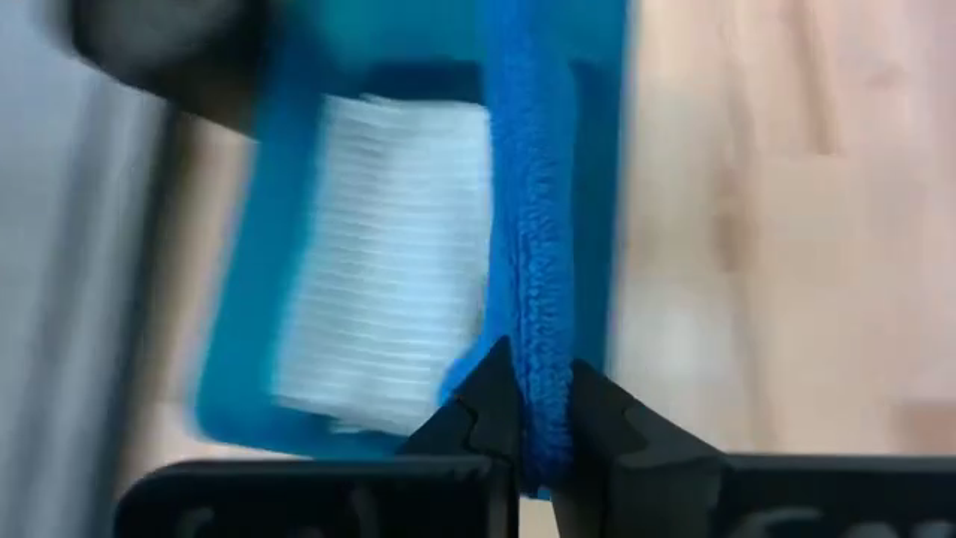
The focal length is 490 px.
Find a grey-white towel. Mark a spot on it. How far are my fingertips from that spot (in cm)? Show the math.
Where the fingertips would meet: at (526, 359), depth ≈ 11.0 cm
Grey-white towel: at (392, 254), depth ≈ 25.3 cm
Ahead = object depth - fingertip depth = 25.3 - 11.0 = 14.3 cm
Right of the fingertips ≈ -5.7 cm
Down from the fingertips ≈ -2.9 cm
Straight-line distance = √(ahead² + right² + down²) = √(14.3² + (-5.7)² + (-2.9)²) = 15.7 cm
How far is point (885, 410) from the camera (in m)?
0.22
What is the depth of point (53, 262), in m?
0.32
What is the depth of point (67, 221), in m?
0.32
